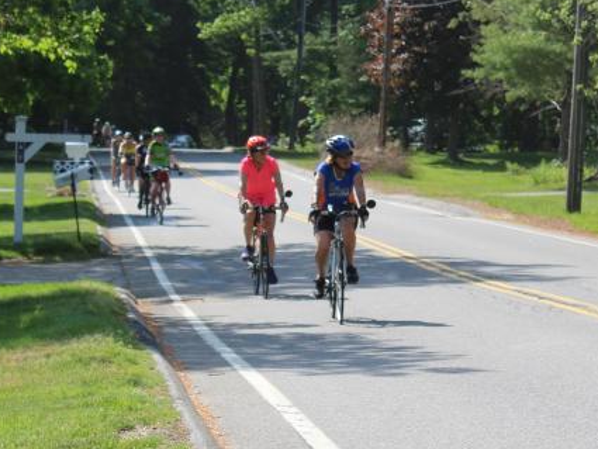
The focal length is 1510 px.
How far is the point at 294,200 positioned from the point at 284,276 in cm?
1777

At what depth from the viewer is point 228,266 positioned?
23.3 metres

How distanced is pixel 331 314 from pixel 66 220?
19412mm

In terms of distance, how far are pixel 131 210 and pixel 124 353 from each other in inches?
1028

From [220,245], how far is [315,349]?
14.0 metres

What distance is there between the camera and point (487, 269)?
21.2 metres

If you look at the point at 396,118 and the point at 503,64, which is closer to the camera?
the point at 503,64

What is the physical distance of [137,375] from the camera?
1127 cm

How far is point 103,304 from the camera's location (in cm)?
1665

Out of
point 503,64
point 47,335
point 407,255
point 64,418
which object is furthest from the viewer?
point 503,64

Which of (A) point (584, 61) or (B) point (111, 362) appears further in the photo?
(A) point (584, 61)

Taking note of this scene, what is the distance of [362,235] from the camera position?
2781 cm

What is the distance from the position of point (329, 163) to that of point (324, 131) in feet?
161

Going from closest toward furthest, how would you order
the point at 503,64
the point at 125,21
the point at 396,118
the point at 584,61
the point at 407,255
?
the point at 407,255 < the point at 584,61 < the point at 503,64 < the point at 125,21 < the point at 396,118

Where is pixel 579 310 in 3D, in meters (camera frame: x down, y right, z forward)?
(0.91, 2.96, 15.92)

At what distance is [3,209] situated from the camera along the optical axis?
40323 millimetres

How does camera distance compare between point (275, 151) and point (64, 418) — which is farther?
point (275, 151)

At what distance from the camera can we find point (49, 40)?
25517mm

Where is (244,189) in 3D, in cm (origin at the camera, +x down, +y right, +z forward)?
(-43, -67, 1854)

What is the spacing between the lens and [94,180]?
2115 inches

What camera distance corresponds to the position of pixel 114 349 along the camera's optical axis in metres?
12.7

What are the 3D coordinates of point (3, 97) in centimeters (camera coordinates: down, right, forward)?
(-313, -728, 3753)

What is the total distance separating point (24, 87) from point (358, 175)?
23.1m
